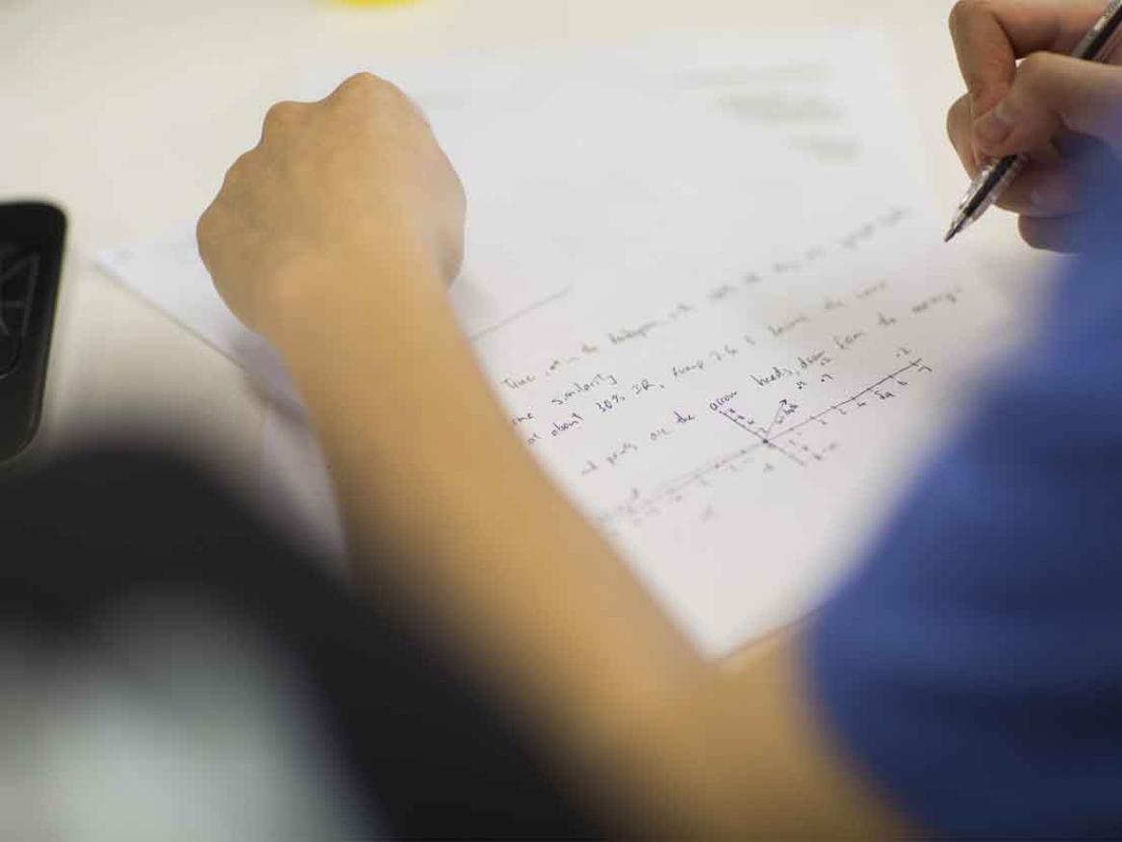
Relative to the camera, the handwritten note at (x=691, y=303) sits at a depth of 57.9 centimetres.
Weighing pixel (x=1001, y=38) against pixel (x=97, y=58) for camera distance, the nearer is pixel (x=1001, y=38).
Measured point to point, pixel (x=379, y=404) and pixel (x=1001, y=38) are 25.2 centimetres apart.
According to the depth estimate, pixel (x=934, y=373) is 55.3 centimetres from the camera.
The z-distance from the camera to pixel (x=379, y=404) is 46.2 centimetres.
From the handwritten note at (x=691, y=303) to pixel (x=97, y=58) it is 25.9 centimetres.
